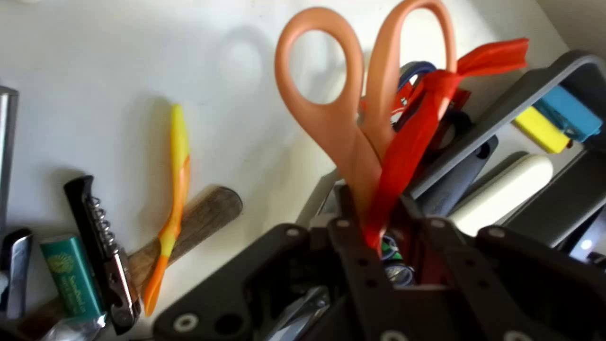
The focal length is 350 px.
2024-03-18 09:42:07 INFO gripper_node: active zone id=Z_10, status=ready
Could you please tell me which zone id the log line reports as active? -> Z_10
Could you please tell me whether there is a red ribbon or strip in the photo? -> Yes, there is.
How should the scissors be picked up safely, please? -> Grip them by the handles.
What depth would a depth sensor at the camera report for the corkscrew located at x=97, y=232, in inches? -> 9.9 in
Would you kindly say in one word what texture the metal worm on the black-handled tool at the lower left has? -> Spiral
